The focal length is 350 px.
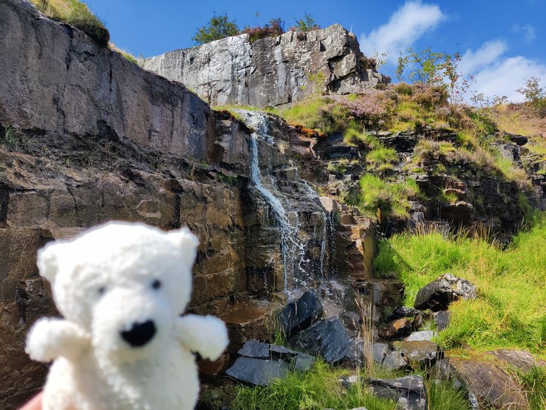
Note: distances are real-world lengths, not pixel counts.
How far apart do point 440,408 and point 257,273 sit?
3.08m

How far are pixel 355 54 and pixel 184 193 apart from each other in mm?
10680

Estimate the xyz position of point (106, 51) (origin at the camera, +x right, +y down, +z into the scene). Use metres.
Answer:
(-1.82, -1.68, 3.86)

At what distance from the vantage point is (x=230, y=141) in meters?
5.92

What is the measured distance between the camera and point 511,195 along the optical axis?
10.4m

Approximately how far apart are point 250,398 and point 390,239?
5598 millimetres

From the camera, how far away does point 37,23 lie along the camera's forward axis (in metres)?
3.15

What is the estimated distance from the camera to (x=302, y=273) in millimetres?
5746

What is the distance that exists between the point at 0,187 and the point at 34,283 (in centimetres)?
73

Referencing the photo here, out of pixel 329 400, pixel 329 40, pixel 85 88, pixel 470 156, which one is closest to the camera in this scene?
pixel 329 400

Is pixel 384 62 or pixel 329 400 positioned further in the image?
pixel 384 62

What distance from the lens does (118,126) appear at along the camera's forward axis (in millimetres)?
3955

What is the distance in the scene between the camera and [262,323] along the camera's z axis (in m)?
4.29

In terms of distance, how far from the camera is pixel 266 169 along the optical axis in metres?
7.12

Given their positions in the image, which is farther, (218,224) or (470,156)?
(470,156)

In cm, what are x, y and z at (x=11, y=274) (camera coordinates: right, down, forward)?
(-182, 49, 246)

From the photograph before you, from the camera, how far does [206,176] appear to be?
197 inches

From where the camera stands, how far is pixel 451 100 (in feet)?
40.7

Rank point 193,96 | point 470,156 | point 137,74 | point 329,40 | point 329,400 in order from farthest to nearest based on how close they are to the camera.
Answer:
1. point 329,40
2. point 470,156
3. point 193,96
4. point 137,74
5. point 329,400

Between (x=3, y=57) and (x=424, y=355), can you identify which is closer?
(x=3, y=57)

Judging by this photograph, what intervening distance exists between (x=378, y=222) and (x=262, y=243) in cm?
383

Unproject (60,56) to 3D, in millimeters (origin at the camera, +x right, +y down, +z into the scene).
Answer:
(-2033, -1421, 3375)

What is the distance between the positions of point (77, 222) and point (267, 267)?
302cm
